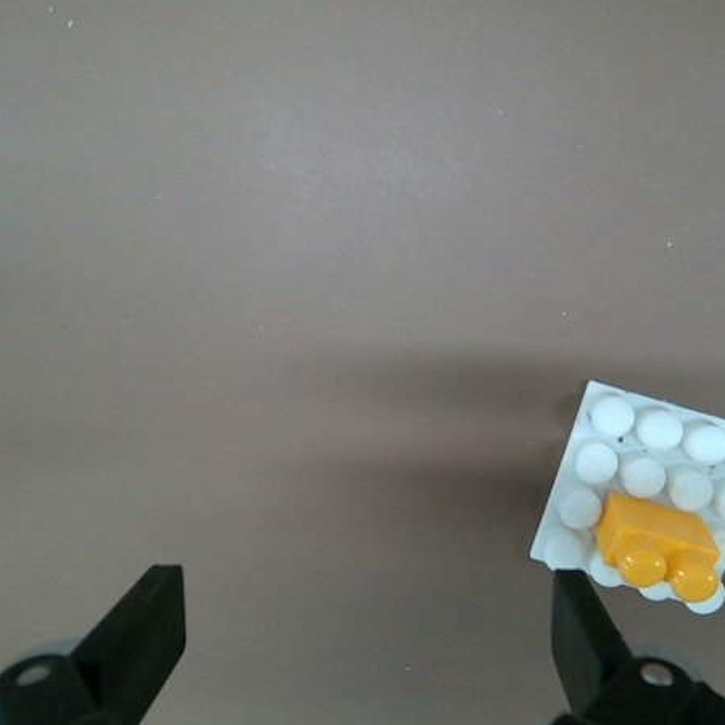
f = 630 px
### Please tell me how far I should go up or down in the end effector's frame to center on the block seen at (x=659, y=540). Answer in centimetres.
Move the gripper 7 centimetres down.

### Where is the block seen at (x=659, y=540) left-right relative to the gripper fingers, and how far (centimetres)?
16 centimetres to the right, roughly.

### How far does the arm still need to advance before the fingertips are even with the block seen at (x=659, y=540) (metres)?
0.20 metres more.

